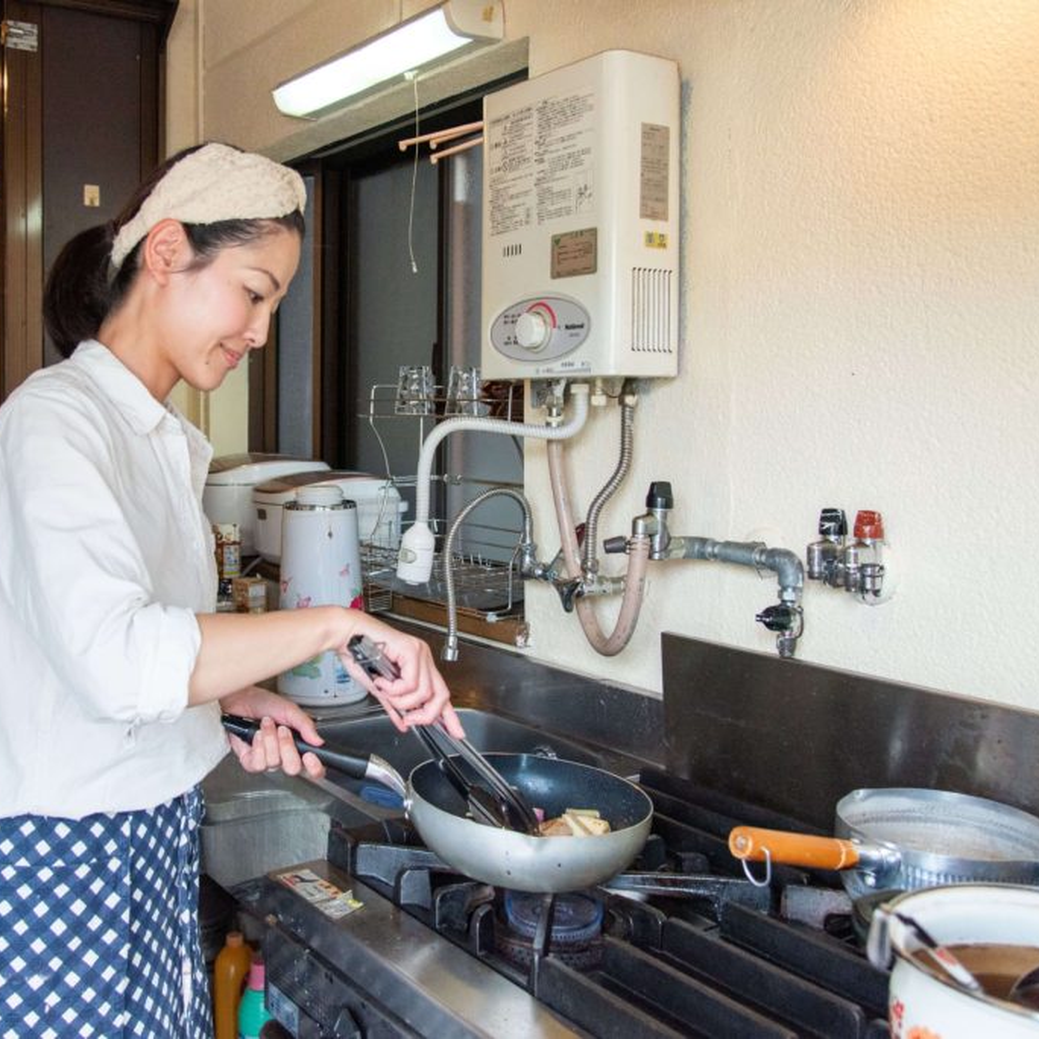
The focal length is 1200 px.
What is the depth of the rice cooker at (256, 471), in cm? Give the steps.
Endpoints: (325, 463), (245, 549)
Real size ~ 25.7 cm
Size in the image = sqrt((325 - 245)**2 + (549 - 463)**2) = 117 px
Distance from the camera = focal length * real size / size in the image = 1200 * 25.7 / 117 = 263.6 cm
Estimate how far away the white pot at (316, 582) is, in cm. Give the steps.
Endpoints: (322, 484), (320, 707)
Real size ~ 39.2 cm
Size in the image = sqrt((322 - 320)**2 + (707 - 484)**2) = 223 px
Distance from the camera = focal length * real size / size in the image = 1200 * 39.2 / 223 = 210.9 cm
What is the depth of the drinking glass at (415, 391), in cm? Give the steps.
Endpoints: (416, 366), (416, 416)
Real size ~ 9.2 cm
Size in the image = 416 - 366 = 50 px
Distance from the camera = focal length * real size / size in the image = 1200 * 9.2 / 50 = 220.8 cm
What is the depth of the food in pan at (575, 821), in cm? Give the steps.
Endpoints: (540, 825), (610, 825)
Real size ~ 7.5 cm
Size in the image = 610 - 540 = 70 px
Distance from the camera = focal length * real size / size in the image = 1200 * 7.5 / 70 = 128.6 cm
